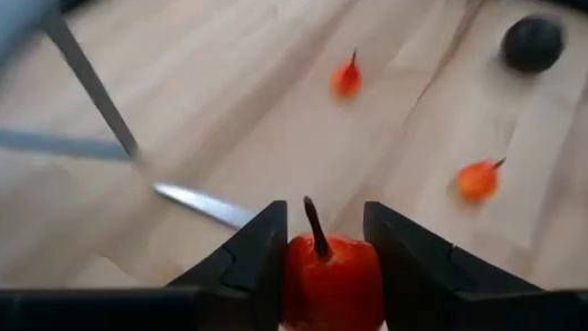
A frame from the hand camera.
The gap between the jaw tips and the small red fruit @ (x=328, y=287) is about 2.6 cm.
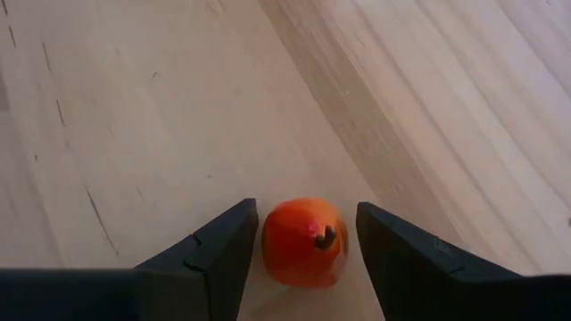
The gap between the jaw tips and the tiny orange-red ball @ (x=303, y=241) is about 2.3 cm.
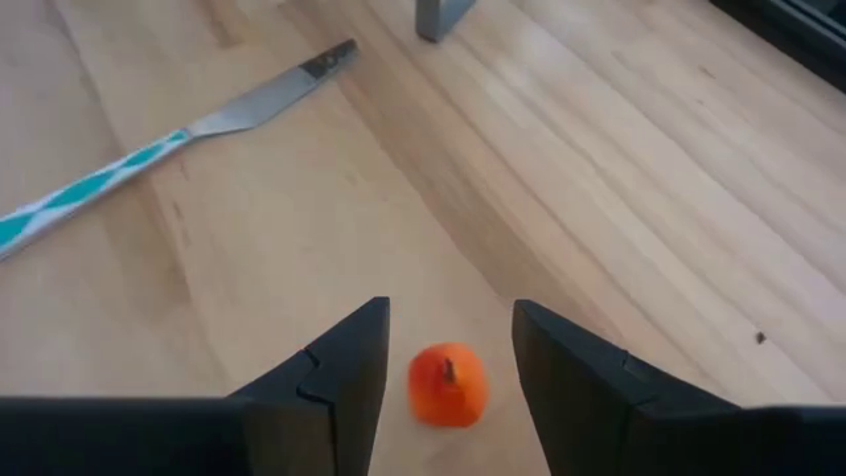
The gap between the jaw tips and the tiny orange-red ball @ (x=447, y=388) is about 4.5 cm.
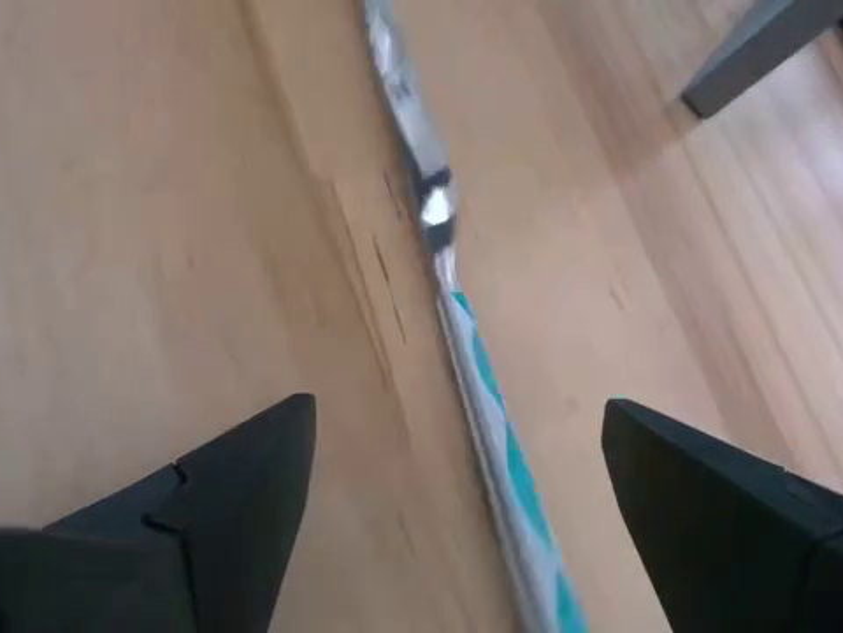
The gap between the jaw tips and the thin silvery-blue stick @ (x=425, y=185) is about 7.8 cm.
